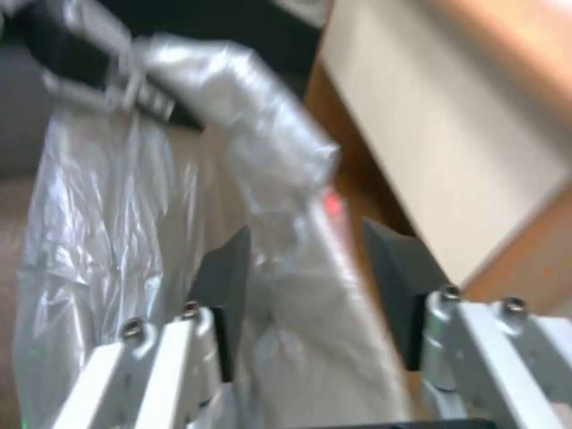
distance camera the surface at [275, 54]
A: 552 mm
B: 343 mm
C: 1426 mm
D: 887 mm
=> A
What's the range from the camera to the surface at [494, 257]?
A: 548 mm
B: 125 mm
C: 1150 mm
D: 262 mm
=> D
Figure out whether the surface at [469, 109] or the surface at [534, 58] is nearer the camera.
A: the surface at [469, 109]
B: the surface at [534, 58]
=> B
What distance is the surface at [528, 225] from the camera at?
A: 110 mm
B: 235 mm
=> B
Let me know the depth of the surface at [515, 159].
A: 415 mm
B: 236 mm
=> B
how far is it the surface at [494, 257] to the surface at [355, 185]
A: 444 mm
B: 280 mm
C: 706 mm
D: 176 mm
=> A
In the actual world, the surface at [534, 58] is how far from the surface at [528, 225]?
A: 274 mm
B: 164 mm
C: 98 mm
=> C
